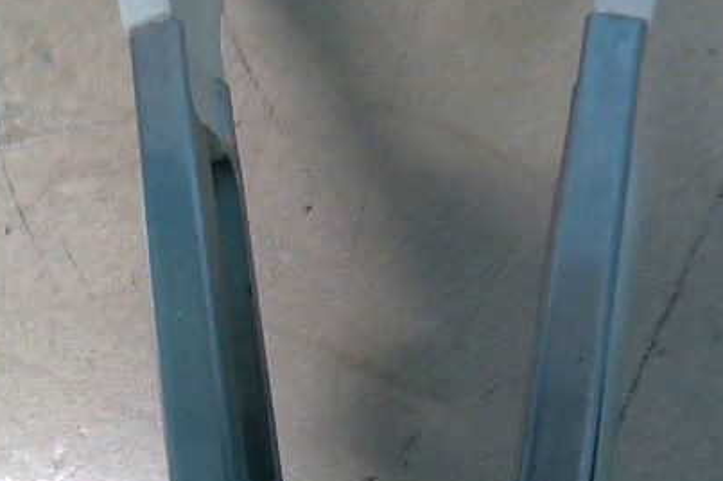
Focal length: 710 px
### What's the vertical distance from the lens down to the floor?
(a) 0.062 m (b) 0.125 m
b

